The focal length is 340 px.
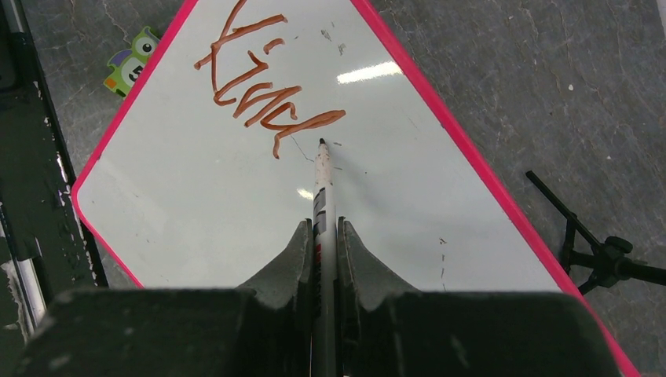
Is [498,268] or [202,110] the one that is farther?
[202,110]

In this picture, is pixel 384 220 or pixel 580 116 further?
pixel 580 116

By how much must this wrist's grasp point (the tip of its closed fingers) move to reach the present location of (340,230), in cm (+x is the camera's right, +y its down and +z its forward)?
(0.5, -0.2, -2.4)

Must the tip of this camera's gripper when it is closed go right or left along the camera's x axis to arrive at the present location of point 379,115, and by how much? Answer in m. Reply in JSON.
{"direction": "right", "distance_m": 0.025}

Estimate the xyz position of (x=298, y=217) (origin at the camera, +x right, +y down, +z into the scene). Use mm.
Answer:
(-20, 17, 206)

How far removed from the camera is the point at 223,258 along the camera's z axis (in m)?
0.25

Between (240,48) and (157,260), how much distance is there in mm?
194

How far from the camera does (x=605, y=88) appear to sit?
411 millimetres

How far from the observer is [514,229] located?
16.1 cm

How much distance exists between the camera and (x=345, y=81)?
0.545 feet

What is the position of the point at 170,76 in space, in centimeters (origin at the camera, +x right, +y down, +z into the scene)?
(-9.8, -6.9, 20.5)

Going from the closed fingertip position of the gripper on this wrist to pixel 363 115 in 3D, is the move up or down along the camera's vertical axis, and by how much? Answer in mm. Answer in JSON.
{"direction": "up", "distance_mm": 53}

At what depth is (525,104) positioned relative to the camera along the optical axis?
395mm

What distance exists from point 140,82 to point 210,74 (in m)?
0.06

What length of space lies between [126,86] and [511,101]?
409 millimetres

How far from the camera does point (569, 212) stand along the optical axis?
36.3cm

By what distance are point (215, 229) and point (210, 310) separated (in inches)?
8.59

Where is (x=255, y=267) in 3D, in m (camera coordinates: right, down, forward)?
(-0.053, 0.054, 0.237)

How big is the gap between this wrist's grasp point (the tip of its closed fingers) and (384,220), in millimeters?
46

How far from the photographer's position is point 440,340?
0.03 m

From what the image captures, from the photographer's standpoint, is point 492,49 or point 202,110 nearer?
point 202,110

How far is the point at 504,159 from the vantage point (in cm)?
38.9

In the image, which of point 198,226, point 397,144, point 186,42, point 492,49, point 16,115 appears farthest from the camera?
point 492,49

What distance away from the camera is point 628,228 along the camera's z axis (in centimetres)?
41.2

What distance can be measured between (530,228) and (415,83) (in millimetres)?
87

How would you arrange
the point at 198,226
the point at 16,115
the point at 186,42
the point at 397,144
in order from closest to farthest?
the point at 397,144 < the point at 186,42 < the point at 198,226 < the point at 16,115

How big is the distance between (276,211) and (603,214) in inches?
16.30
